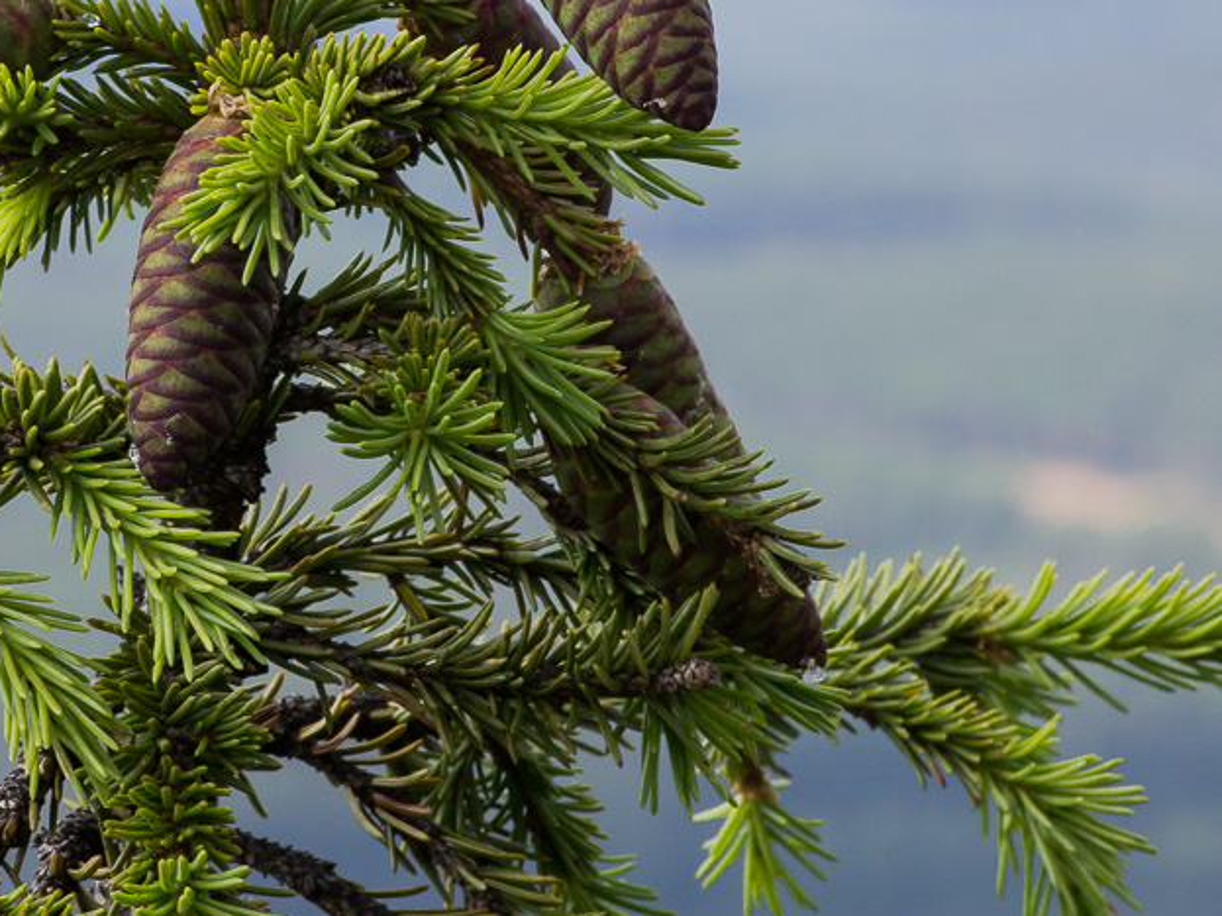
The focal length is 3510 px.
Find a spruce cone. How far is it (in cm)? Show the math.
Position in the image: (193, 328)
Endpoints: (181, 485), (206, 114)
Apparent size = sqrt((206 - 181)^2 + (485 - 114)^2) = 372 px
Real size: about 7.0 cm
Depth = focal length * real size / apparent size = 3510 * 7.0 / 372 = 66.0 cm
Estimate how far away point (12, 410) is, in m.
0.712
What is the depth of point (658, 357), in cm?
73.6
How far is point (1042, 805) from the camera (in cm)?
80.1
